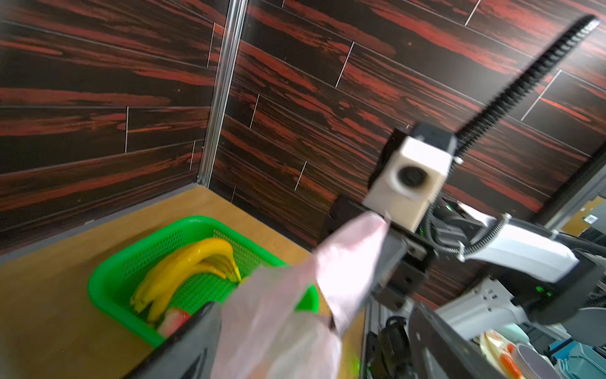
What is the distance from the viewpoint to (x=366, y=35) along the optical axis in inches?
21.54

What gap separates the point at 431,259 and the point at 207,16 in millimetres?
721

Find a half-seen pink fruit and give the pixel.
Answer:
[175, 320]

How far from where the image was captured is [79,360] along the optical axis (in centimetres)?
33.0

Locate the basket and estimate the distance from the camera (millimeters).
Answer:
(98, 282), 338 millimeters

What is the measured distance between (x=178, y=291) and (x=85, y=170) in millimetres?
317

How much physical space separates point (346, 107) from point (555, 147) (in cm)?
51.1

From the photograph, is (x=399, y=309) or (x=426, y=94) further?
(x=426, y=94)

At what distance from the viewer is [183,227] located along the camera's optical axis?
0.494 metres

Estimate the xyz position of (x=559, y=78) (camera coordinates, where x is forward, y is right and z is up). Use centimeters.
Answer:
(47.2, 54.7, 24.0)

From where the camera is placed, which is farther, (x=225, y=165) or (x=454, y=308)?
(x=225, y=165)

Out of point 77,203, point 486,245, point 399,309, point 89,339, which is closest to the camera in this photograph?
point 399,309

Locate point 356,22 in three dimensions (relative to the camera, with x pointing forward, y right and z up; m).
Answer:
(0.546, 0.111, 0.410)

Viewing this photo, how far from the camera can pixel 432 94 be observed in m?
0.543

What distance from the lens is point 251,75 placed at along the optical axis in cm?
67.2

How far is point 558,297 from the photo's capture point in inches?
12.30

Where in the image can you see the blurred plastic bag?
(347, 262)

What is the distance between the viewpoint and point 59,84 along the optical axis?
36.5 centimetres

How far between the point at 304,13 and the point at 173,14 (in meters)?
0.320

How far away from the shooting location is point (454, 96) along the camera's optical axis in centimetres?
53.2
